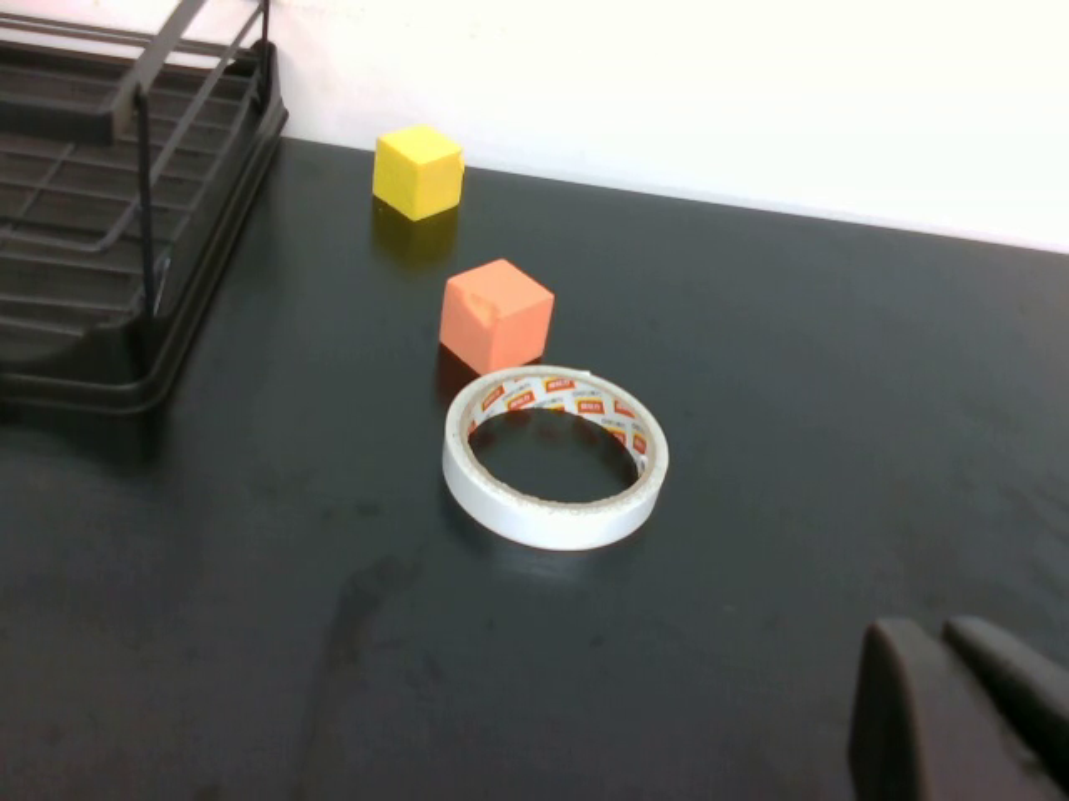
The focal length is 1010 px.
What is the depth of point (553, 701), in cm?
35.4
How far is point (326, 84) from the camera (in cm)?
64.5
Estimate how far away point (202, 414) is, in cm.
43.4
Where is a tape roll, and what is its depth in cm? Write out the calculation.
Location: (531, 521)
Edges: (444, 444), (665, 472)
Span in the image = √((665 - 444)² + (472 - 444)²) = 223 px
Physical span ≈ 9.3 cm
Distance from the camera = focal length × physical span / span in the image = 1010 × 9.3 / 223 = 42.1 cm
